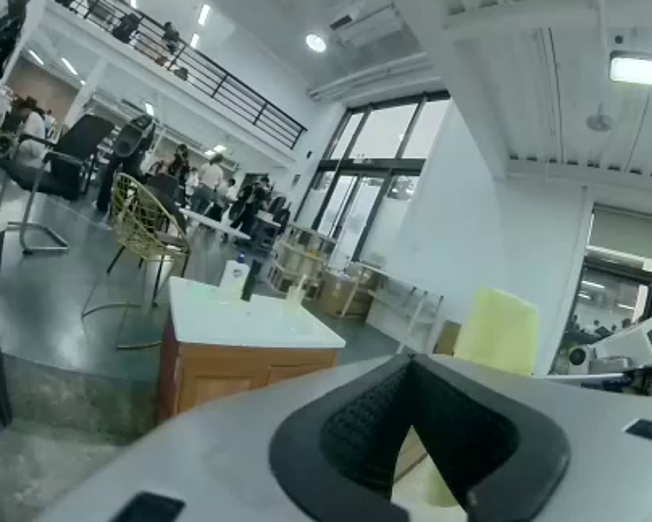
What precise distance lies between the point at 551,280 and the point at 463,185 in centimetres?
169.7

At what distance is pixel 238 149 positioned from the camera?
600.0 cm

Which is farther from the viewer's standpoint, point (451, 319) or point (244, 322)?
point (451, 319)

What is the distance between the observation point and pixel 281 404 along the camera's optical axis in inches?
2.89

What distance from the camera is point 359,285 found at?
3180 millimetres

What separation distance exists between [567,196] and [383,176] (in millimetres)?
3111

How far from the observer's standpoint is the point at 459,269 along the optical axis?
8.591 ft

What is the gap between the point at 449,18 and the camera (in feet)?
3.341

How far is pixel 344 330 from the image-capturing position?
9.077ft

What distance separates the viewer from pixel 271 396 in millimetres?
78

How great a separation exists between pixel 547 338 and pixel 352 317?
2342 millimetres

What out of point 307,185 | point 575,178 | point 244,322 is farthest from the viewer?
point 307,185

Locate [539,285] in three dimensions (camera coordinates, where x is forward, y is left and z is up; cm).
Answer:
(189.4, -217.6, -31.6)

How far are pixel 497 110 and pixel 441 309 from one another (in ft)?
7.717

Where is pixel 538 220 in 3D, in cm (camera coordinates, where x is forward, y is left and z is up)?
(201.0, -233.7, 42.4)

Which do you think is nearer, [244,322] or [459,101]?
[244,322]

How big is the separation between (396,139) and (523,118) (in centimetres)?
294.8

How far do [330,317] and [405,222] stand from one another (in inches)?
67.85

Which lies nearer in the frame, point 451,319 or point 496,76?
point 496,76

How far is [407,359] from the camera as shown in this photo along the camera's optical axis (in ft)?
0.318

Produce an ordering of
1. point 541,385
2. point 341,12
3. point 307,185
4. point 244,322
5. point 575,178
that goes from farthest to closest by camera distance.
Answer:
point 307,185, point 341,12, point 575,178, point 244,322, point 541,385

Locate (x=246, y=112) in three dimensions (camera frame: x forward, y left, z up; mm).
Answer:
(5740, 2221, 3654)

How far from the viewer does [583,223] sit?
162.2 cm
